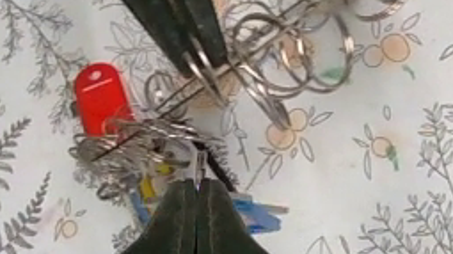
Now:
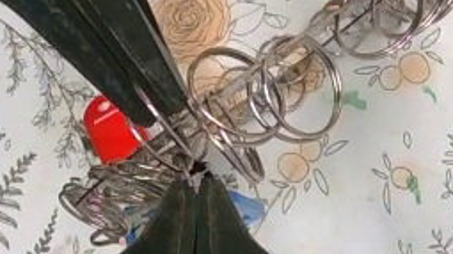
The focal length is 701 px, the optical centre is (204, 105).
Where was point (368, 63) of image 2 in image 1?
[353, 42]
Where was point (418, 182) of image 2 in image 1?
[396, 151]
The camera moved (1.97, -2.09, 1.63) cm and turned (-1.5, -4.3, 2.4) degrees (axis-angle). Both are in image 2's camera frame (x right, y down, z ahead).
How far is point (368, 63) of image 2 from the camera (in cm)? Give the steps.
In image 1: (353, 42)
Lens distortion: small
Corrected for the turn = (353, 42) rotated by (1.5, 4.3, -2.4) degrees = (406, 15)
Disparity in y = 15 - 63 = -48 px
Pixels from centre = 15 - 105 = -90 px
Depth = (focal length * move down - pixels from centre * move ahead) / disparity = (701 * (-2.09) - (-90) * 1.63) / (-48) = (-1465.09 - (-146.7)) / (-48) = -1318.39 / (-48) = 27.5 cm
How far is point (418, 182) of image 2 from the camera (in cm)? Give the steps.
In image 1: (396, 151)
Lens distortion: small
Corrected for the turn = (396, 151) rotated by (1.5, 4.3, -2.4) degrees = (455, 124)
Disparity in y = 124 - 182 = -58 px
Pixels from centre = 124 - 105 = 19 px
Depth = (focal length * move down - pixels from centre * move ahead) / disparity = (701 * (-2.09) - 19 * 1.63) / (-58) = (-1465.09 - 30.97) / (-58) = -1496.06 / (-58) = 25.8 cm
